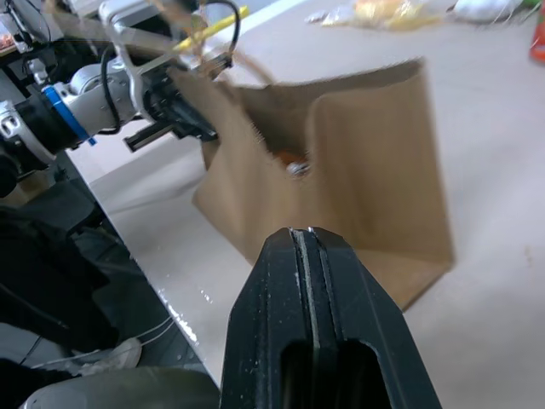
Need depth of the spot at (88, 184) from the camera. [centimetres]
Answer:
44.8
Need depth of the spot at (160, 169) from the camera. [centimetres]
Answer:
43.3
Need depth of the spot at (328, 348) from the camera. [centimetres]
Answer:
5.6
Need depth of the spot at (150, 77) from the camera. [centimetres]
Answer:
29.1
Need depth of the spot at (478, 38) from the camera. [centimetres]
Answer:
42.6
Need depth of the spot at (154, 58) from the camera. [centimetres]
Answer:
28.2
